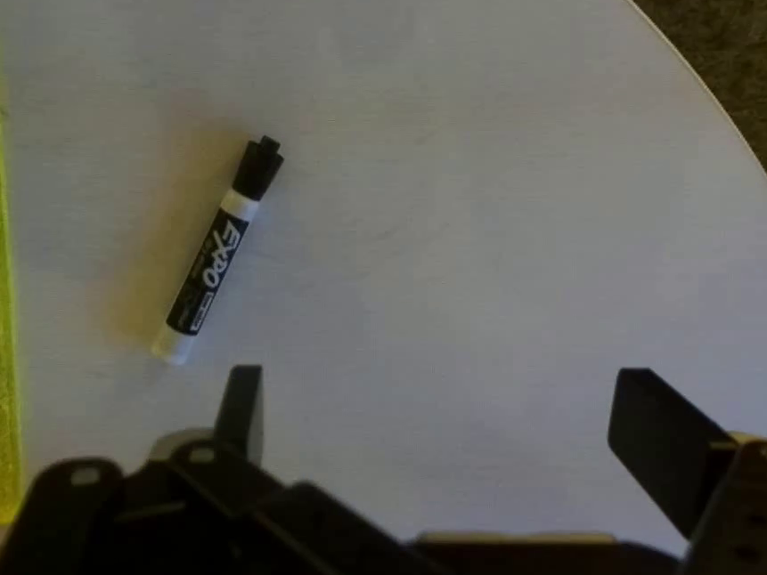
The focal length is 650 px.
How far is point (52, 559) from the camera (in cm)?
8.8
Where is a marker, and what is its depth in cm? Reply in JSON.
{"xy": [260, 164], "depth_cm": 30.9}
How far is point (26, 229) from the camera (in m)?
0.310
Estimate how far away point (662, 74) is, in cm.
32.9
